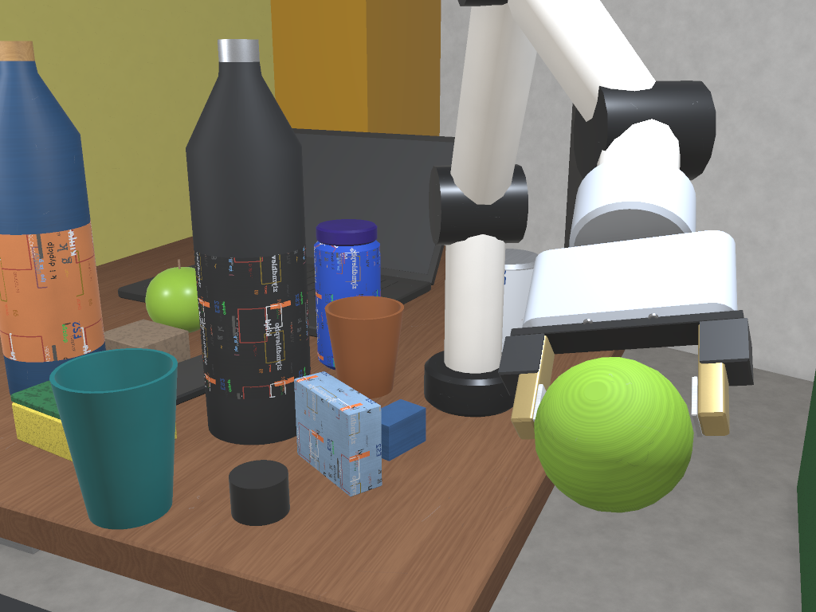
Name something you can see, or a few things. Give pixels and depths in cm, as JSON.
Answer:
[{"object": "cup", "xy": [365, 342], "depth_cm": 71.6}]

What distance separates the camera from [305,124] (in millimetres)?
2678

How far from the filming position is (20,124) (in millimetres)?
667

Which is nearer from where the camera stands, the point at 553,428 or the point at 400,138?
the point at 553,428

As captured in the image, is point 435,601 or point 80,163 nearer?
point 435,601

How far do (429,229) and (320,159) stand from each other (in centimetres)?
22.6

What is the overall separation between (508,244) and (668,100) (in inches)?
130.68

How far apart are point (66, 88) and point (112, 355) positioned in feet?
9.86

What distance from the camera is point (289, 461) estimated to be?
2.058 feet

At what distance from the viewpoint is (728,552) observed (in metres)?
2.01

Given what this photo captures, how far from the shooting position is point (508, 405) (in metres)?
0.71

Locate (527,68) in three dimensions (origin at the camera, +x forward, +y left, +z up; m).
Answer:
(0.574, -0.085, 0.168)

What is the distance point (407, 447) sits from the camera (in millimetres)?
643

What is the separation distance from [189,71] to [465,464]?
335.7 cm

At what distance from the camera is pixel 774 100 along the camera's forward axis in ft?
9.59

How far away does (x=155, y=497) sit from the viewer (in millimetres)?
542

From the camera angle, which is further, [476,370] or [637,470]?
[476,370]

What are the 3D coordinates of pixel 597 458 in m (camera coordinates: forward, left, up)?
(0.353, -0.082, -0.066)
